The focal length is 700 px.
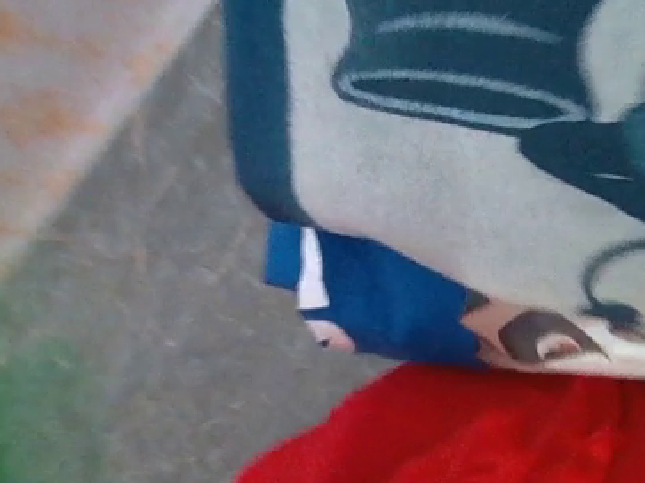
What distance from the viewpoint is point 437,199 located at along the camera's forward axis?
0.121m

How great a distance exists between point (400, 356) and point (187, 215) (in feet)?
0.829

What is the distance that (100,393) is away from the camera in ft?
1.569

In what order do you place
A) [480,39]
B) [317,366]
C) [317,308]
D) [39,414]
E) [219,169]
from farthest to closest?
[39,414]
[219,169]
[317,366]
[317,308]
[480,39]

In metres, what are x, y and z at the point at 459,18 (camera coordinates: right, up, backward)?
(0.020, 0.033, -0.108)

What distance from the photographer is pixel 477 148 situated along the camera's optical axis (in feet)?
0.365

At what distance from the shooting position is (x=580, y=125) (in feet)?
0.322

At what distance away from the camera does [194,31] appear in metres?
0.401

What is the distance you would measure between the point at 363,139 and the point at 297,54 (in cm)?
2.1

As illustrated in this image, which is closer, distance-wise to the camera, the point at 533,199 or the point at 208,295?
the point at 533,199

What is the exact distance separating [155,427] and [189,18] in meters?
0.250

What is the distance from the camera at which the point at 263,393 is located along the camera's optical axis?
364 millimetres

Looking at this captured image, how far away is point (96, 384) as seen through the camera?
480 mm

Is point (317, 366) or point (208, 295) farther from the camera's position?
point (208, 295)

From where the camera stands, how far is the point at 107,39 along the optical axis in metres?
0.424

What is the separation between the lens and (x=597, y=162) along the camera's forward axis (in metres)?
0.097

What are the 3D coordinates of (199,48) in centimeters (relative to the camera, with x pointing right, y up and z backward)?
(-7.0, 10.8, -39.8)

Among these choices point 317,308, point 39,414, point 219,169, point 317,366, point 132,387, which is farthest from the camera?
point 39,414

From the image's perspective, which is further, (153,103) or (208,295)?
(153,103)

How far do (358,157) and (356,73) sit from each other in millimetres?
15

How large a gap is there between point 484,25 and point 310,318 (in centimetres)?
10.0

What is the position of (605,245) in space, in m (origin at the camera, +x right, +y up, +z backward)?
(0.040, -0.001, -0.101)

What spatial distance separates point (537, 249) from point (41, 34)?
37.0 centimetres
